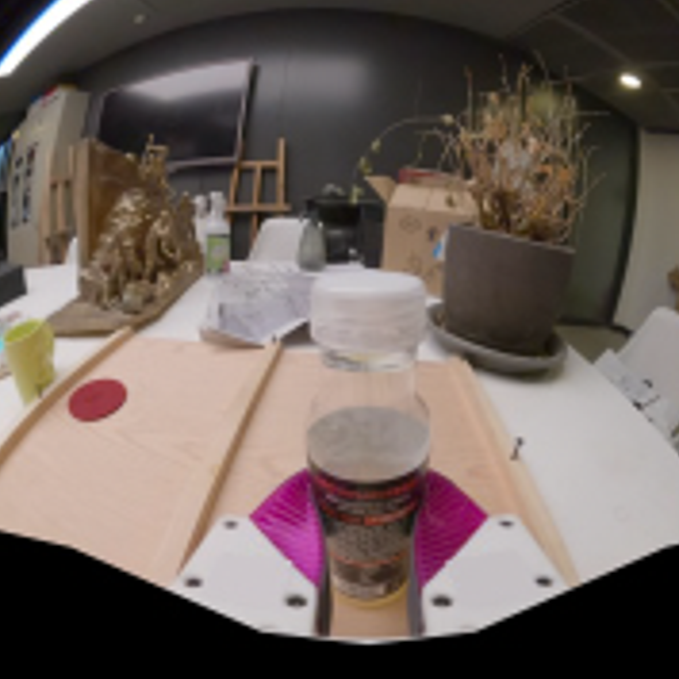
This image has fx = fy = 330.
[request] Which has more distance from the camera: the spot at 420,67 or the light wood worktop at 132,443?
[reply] The spot at 420,67 is further.
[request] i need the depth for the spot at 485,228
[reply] It's about 0.486m away.
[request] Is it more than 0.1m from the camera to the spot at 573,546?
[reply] yep
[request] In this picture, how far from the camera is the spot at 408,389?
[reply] 0.102m from the camera.
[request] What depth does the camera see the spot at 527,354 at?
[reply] The camera is 0.477m from the spot at 527,354.
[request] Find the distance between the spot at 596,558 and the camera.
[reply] It's 0.163m away.
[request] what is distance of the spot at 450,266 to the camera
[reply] The camera is 0.500m from the spot at 450,266.
